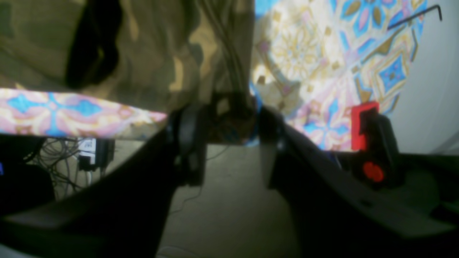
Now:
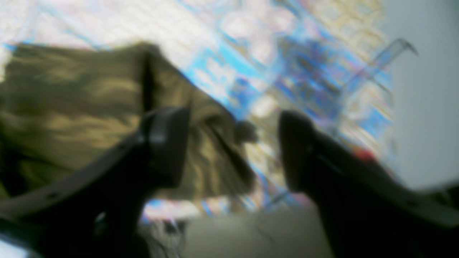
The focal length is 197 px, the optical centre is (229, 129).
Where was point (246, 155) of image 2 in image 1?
[252, 76]
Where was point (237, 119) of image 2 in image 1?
[255, 16]
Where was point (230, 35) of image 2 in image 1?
out of view
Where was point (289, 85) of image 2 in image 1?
out of view
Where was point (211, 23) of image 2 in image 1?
out of view
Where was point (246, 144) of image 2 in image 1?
[256, 60]
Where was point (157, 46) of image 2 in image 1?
out of view
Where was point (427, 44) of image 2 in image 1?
out of view
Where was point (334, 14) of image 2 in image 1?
out of view
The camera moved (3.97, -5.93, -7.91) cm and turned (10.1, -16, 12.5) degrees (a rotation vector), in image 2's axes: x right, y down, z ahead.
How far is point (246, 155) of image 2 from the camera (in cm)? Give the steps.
Match in image 1: (252, 76)
Lens distortion: small
Corrected for the turn = (252, 76) rotated by (-10.1, 16, -12.5) degrees = (300, 100)
Parallax in y = 100 − 155 = -55 px
Pixels from centre = 100 − 129 = -29 px
Depth = (focal length × move down − pixels from centre × move ahead) / parallax = (197 × (-5.93) − (-29) × (-7.91)) / (-55) = (-1168.21 − 229.39) / (-55) = -1397.6 / (-55) = 25.4 cm
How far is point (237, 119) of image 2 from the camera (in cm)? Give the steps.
Match in image 1: (255, 16)
Lens distortion: small
Corrected for the turn = (255, 16) rotated by (-10.1, 16, -12.5) degrees = (288, 45)
Parallax in y = 45 − 119 = -74 px
Pixels from centre = 45 − 129 = -84 px
Depth = (focal length × move down − pixels from centre × move ahead) / parallax = (197 × (-5.93) − (-84) × (-7.91)) / (-74) = (-1168.21 − 664.44) / (-74) = -1832.65 / (-74) = 24.8 cm
